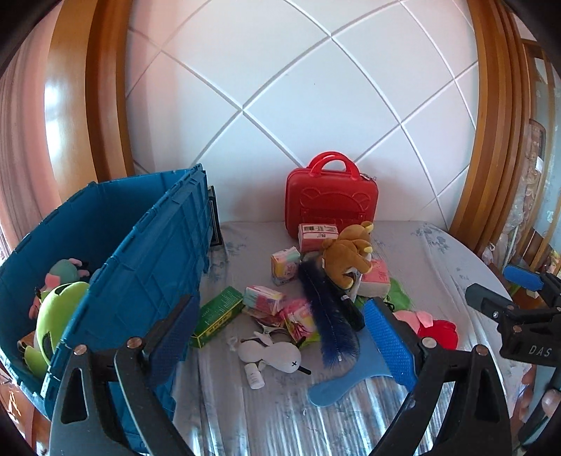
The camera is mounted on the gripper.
Question: Tell me which of point column 292, row 95 and point column 162, row 257 sits nearer to the lens. Answer in a sentence.
Answer: Point column 162, row 257 is the nearer one.

Question: Find the distance between point column 235, row 258 and the camera. Tell me briefly.
Answer: Depth: 670 millimeters.

Question: Where along the depth axis is point column 418, row 348, counting from the camera? Tell me briefly.
Answer: Depth: 62 millimeters.

Question: Which would the camera see as farther away: point column 104, row 247 or point column 297, row 396? Tell me briefly.
Answer: Probably point column 104, row 247.

Question: Checking: how far is point column 292, row 95 from point column 235, row 258? Tell me briefly.
Answer: Around 574 millimeters, point to point.

Question: Checking: how far is point column 117, row 140 from my camera right now? Tell me briefly.
Answer: Around 535 millimeters.

Question: Work out how far point column 104, row 247 is from point column 418, row 348. Tell me briefly.
Answer: Around 754 millimeters, point to point.

